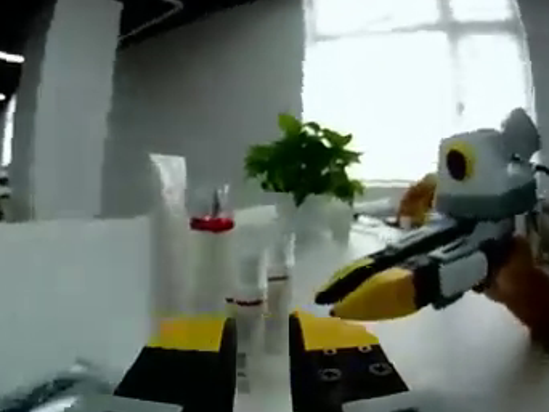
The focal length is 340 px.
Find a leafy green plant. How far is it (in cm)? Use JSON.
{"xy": [305, 161], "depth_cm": 99.4}
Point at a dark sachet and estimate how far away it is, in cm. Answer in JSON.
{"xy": [45, 404], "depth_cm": 16.0}
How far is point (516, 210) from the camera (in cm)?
18.4
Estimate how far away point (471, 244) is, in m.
0.178
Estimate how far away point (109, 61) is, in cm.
298.1
